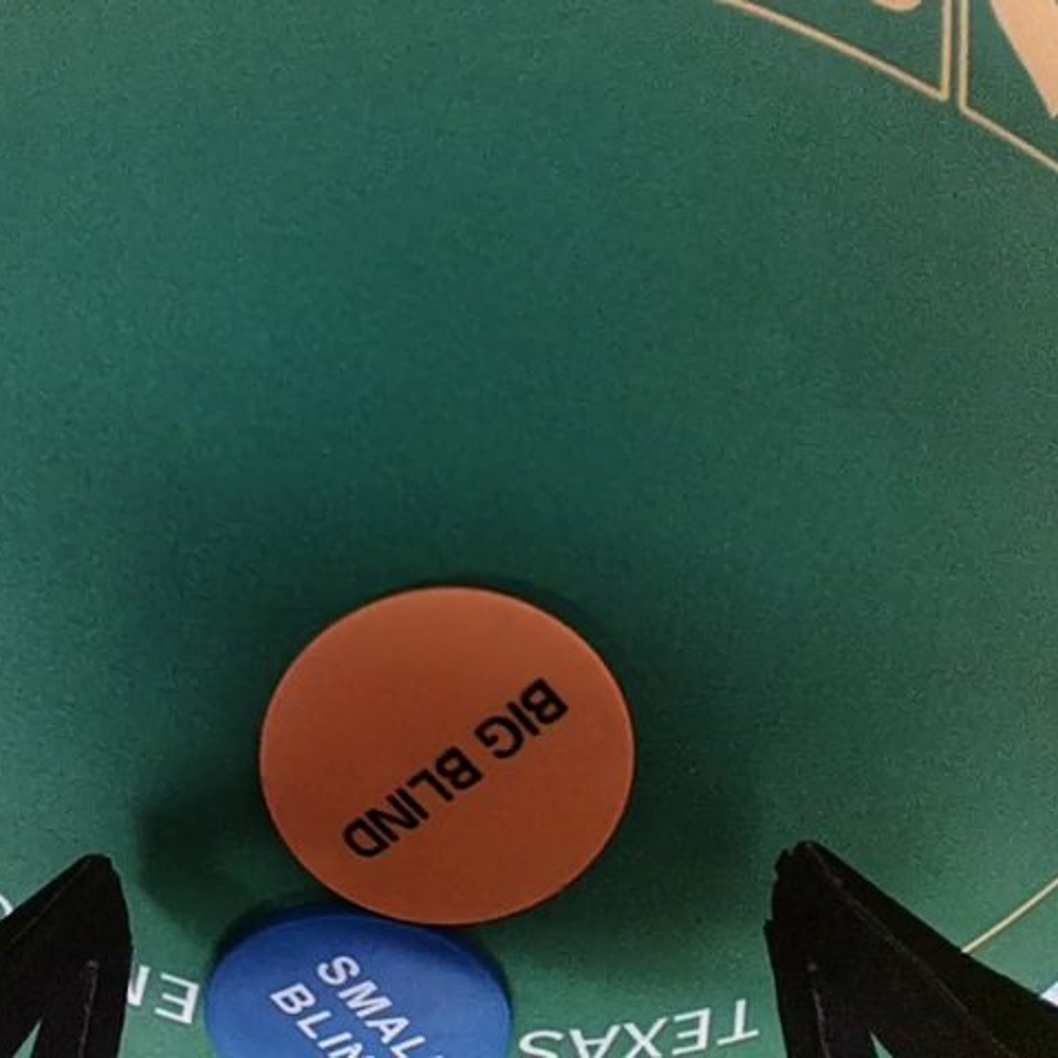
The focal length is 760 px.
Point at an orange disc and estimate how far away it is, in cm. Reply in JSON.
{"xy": [450, 739], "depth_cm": 9.4}
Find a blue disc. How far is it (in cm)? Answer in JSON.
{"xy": [322, 981], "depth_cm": 9.8}
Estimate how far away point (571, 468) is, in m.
0.093
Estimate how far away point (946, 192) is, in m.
0.089
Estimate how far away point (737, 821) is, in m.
0.100
